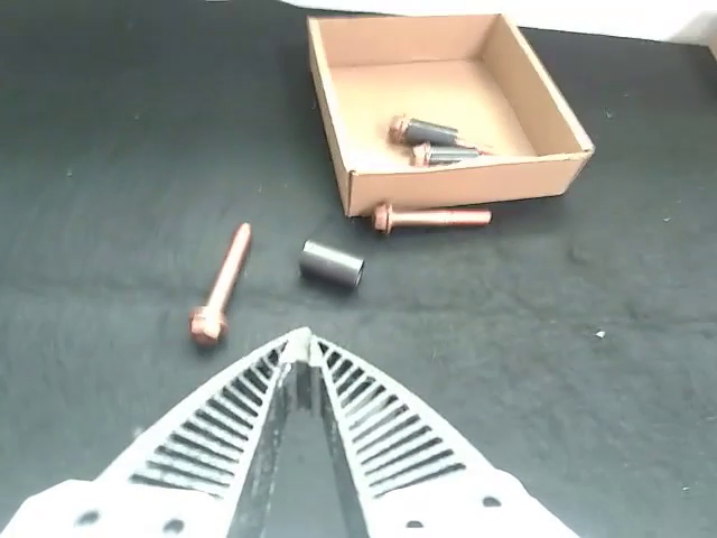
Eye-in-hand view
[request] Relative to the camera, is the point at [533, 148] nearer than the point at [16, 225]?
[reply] no
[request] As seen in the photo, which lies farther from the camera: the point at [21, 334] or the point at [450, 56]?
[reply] When the point at [21, 334] and the point at [450, 56] are compared by camera distance, the farther is the point at [450, 56].
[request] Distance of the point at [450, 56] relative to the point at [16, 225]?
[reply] In the real scene, the point at [16, 225] and the point at [450, 56] are separated by 0.309 m, point to point.
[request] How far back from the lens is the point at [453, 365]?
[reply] Relative to the camera, the point at [453, 365] sits at a depth of 0.255 m.
